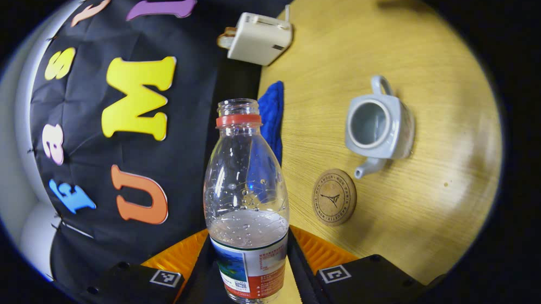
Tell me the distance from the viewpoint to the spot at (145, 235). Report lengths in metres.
0.525m
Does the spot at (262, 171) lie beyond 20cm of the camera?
no
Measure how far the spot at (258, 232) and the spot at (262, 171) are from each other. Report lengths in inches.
1.6in
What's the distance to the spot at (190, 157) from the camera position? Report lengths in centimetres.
55.9cm
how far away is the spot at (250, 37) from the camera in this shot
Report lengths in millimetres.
372mm
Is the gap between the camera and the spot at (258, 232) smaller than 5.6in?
yes
